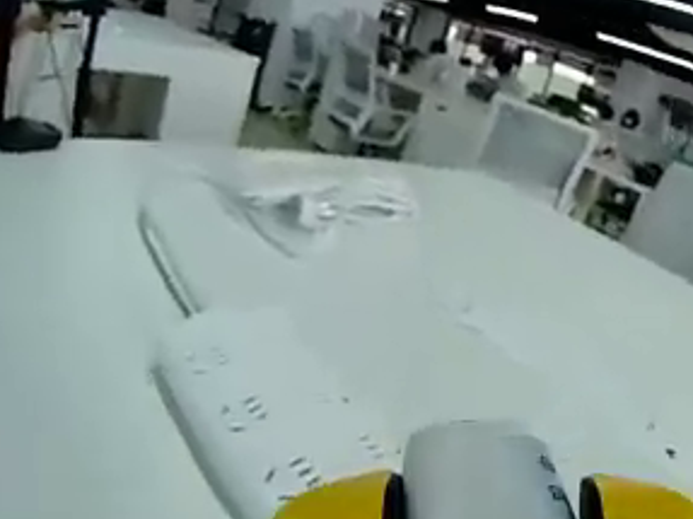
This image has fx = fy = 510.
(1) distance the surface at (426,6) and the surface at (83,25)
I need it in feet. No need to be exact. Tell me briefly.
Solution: 13 feet or so.
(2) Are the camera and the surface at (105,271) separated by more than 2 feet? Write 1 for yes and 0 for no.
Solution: 0
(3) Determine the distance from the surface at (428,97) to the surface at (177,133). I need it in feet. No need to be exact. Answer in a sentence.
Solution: They're about 5 feet apart.
